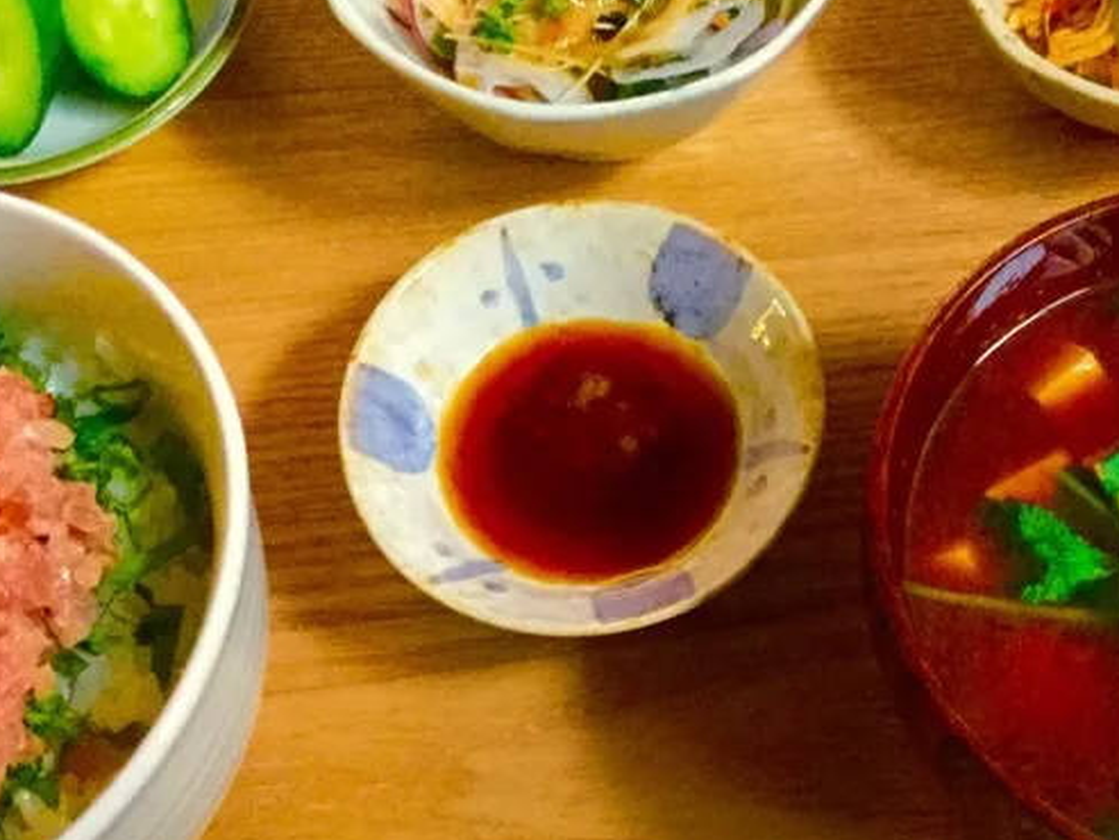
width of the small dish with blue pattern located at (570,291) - 3.3 inches.
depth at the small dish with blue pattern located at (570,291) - 15.3 inches.
